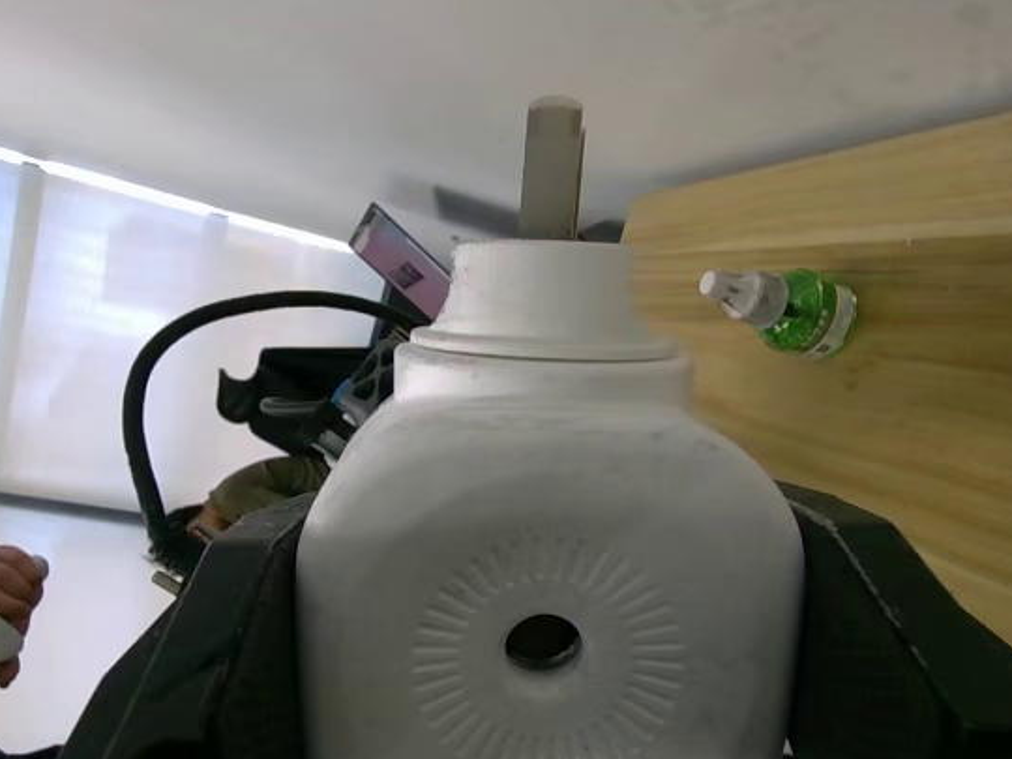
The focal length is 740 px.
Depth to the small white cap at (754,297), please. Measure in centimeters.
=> About 37.4 cm
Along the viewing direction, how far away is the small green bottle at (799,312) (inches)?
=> About 15.2 in
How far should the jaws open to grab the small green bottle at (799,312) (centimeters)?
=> About 4.0 cm
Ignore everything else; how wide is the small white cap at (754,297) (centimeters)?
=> About 2.3 cm
